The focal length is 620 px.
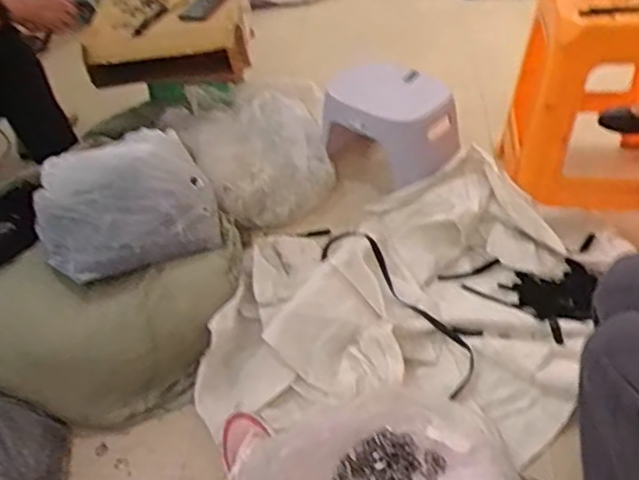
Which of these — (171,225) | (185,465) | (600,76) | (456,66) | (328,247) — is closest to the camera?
(185,465)

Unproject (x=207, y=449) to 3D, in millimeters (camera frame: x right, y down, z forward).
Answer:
(-193, 362, 1072)

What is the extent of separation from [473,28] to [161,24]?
99.6 centimetres

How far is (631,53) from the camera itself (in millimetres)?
1119

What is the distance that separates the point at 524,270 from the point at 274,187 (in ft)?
2.020

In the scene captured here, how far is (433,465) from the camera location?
2.652 feet

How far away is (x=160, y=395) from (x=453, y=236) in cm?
67.7

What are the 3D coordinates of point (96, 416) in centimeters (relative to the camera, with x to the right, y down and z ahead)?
(-39.5, 31.2, 109.8)

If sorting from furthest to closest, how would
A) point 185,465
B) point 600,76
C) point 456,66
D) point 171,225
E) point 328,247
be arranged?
point 456,66 → point 600,76 → point 328,247 → point 171,225 → point 185,465

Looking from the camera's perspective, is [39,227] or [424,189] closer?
[39,227]

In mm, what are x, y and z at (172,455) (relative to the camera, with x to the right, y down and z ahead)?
(-254, 371, 1072)

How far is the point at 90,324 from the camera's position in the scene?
111.8 cm

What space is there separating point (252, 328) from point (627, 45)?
0.854 m

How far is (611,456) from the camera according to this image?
69.6 cm

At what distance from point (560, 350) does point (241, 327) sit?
22.85 inches

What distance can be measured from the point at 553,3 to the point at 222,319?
2.883 ft

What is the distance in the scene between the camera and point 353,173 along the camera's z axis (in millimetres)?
1498

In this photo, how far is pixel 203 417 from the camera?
1089 millimetres

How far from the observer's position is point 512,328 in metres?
1.161

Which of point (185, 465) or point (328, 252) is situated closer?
point (185, 465)

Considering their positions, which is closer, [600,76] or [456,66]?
[600,76]

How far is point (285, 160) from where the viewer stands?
1.534 m

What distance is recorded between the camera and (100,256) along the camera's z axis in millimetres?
1133
